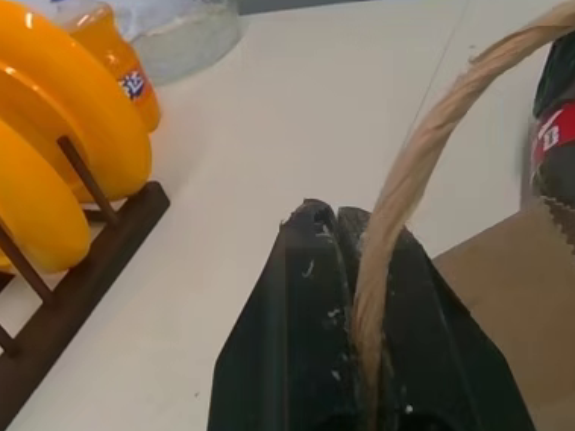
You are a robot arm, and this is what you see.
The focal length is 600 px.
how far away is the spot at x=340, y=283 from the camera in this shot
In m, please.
0.070 m
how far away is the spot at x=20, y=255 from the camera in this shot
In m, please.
0.351 m
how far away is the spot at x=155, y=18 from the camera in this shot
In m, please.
0.704 m
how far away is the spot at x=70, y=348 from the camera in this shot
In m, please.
0.370 m
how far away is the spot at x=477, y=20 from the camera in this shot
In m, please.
0.526 m
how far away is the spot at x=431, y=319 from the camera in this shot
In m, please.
0.067 m
